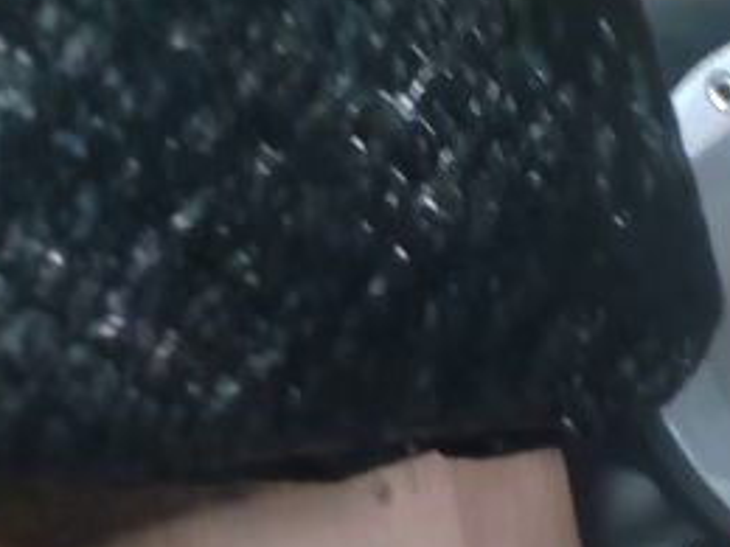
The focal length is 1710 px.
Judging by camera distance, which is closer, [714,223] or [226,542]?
[226,542]

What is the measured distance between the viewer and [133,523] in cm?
30.4

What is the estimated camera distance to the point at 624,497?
13.14 inches

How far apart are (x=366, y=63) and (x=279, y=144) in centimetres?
1.8

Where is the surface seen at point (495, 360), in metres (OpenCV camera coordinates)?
(0.018, 0.012, 0.230)

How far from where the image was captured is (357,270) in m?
0.226

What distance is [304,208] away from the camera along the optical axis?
8.85 inches

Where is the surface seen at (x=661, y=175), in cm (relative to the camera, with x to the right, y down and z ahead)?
(4.4, -1.4, 25.3)

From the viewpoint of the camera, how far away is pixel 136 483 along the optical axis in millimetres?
221

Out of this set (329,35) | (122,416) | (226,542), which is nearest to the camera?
(122,416)

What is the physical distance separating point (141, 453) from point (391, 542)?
11.4cm

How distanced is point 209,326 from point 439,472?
4.71 inches

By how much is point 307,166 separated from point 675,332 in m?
0.059

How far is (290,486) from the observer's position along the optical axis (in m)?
0.316

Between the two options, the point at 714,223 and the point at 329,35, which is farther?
the point at 714,223

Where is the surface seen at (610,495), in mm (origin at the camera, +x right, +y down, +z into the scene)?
(48, 43, 333)

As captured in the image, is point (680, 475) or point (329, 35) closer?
point (329, 35)

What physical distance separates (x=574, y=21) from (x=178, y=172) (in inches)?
2.69

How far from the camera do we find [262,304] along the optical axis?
0.723 feet

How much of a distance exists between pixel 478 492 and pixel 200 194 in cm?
12.9

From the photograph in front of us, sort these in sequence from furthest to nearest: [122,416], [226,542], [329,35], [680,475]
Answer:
[680,475] > [226,542] > [329,35] > [122,416]

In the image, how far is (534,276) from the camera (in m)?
0.236

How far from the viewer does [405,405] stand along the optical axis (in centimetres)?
22.6
